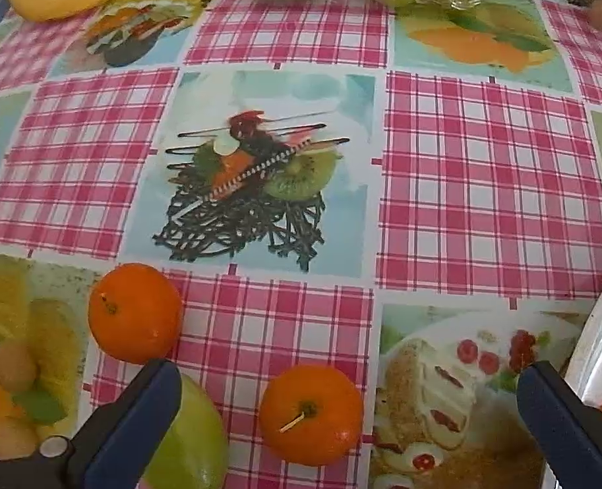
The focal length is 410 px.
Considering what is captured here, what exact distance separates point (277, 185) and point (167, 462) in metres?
0.126

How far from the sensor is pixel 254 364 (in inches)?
6.19

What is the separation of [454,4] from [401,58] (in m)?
0.055

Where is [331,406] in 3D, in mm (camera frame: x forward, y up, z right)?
(123, -52, 9)

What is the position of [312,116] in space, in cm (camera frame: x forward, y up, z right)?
(19.8, 6.4, 0.5)

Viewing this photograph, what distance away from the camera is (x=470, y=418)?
139mm

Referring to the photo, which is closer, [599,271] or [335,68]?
[599,271]

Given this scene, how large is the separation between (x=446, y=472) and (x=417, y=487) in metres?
0.013

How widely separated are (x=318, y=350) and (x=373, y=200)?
0.070 meters

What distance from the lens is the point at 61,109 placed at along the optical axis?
8.81 inches

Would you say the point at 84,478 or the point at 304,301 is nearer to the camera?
the point at 84,478

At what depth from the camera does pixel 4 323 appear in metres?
0.174

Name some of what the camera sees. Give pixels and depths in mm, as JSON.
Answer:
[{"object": "orange", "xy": [311, 414], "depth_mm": 122}, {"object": "table", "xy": [483, 185], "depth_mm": 174}]

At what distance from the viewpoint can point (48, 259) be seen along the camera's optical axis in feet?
0.605

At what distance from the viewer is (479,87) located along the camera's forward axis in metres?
0.195

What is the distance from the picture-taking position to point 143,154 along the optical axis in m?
0.201

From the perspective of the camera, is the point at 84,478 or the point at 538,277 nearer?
the point at 84,478

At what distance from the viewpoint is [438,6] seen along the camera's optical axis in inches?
8.96
